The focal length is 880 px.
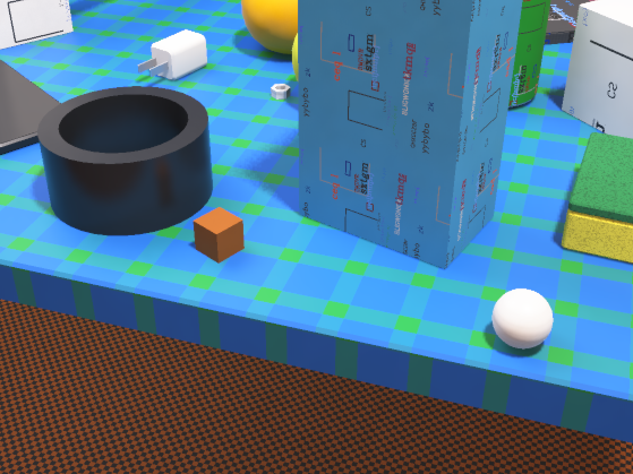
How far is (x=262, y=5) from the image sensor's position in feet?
2.221

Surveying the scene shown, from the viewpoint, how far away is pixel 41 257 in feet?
1.598

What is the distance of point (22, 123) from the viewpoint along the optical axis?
601 mm

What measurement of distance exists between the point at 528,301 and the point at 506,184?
0.508ft

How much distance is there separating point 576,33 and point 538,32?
1.02 inches

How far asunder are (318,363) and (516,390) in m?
0.099

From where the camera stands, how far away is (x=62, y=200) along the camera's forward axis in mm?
504

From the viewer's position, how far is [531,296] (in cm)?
41.5

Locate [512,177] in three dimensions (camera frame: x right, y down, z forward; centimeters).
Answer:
(12.5, -3.8, 56.1)

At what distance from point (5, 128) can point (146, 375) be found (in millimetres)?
1028

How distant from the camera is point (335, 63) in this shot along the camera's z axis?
1.486 ft

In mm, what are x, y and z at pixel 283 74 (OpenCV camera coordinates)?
(-26, -129, 690)

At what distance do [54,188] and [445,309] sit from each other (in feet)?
0.765

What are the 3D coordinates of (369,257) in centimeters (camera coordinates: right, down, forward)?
(3.0, 1.1, 48.8)

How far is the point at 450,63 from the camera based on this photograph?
0.414 meters

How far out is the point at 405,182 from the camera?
1.525ft

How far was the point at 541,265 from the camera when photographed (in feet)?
1.585
